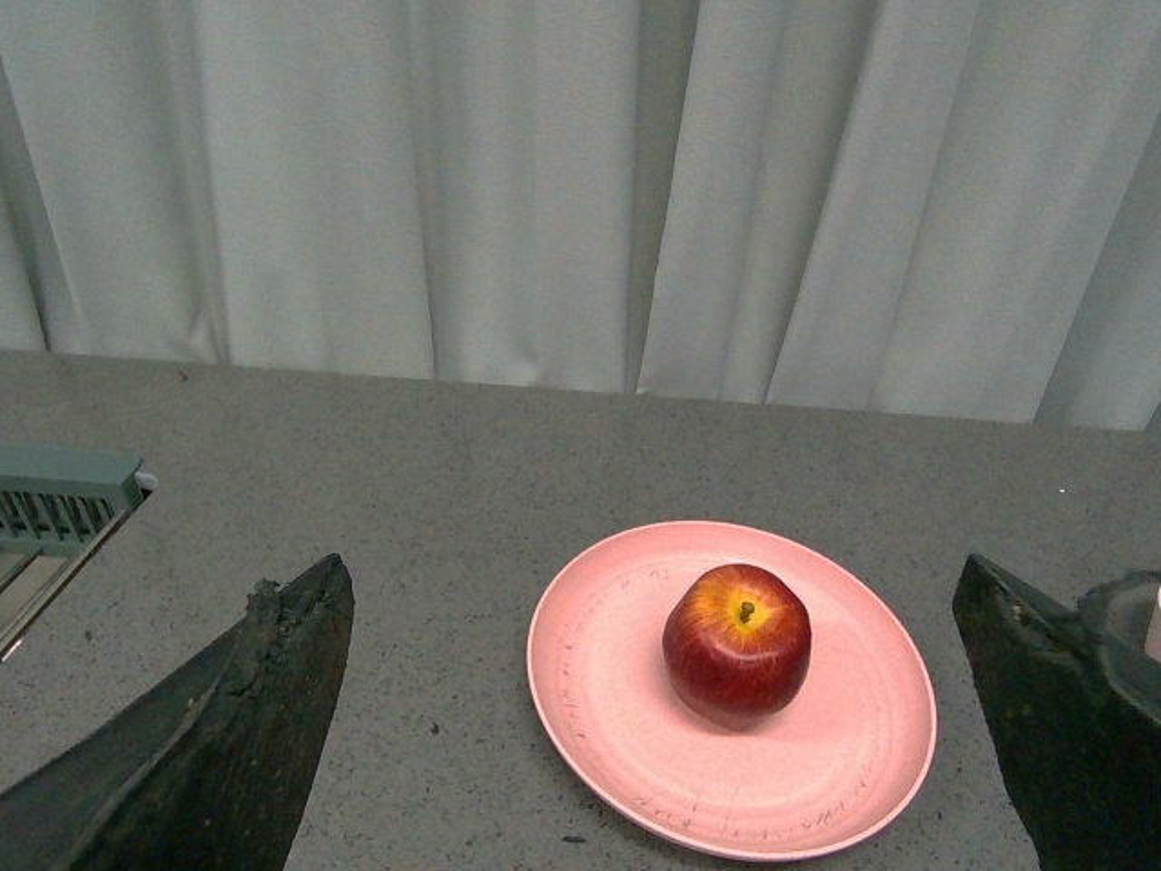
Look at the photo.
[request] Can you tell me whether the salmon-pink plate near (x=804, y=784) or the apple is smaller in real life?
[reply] apple
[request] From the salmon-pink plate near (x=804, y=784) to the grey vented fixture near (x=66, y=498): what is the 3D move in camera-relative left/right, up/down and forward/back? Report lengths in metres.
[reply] 0.532 to the left / 0.134 up / 0.207 forward
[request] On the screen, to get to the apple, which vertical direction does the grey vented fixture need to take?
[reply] down
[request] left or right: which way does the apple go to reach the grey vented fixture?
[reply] left
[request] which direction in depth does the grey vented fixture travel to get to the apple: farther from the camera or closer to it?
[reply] closer
